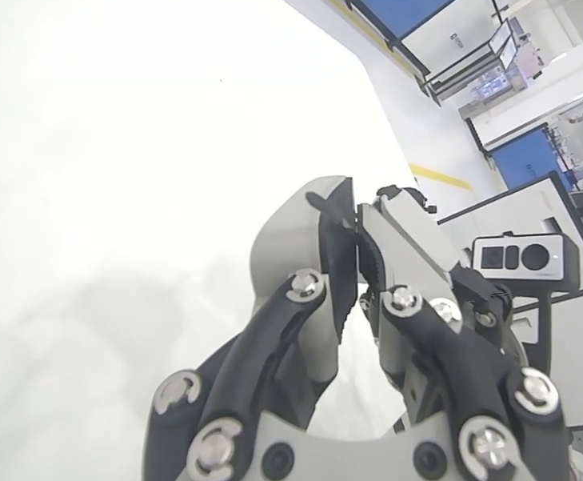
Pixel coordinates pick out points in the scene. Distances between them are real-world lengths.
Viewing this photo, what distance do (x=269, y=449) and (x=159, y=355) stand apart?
0.179 m

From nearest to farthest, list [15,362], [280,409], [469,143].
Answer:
[280,409], [15,362], [469,143]

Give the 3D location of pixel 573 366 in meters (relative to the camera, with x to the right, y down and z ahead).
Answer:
(0.582, 0.254, 0.683)

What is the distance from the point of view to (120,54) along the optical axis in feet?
0.886

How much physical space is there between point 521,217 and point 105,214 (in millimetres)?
846

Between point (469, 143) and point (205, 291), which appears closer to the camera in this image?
point (205, 291)

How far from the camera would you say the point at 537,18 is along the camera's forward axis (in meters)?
3.037

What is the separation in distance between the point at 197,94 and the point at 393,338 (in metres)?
0.293

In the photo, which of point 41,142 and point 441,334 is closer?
point 441,334

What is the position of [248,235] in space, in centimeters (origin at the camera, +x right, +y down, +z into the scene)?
(-3.2, -0.7, 30.9)

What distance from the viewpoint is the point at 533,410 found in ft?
0.214

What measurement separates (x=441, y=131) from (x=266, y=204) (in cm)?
304.4

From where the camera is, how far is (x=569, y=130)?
3.239 metres

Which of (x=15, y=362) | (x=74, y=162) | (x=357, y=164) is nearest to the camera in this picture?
(x=15, y=362)

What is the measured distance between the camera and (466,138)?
10.546 feet

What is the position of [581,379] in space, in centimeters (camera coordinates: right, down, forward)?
(59.0, 27.7, 67.4)

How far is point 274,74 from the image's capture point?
41.3 cm

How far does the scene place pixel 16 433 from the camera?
18.4 cm

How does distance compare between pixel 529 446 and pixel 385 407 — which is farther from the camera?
pixel 385 407

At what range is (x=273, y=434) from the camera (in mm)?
72

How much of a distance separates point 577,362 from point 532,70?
3265 mm

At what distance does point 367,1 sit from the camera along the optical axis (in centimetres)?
212.9

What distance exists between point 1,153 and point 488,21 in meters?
3.326
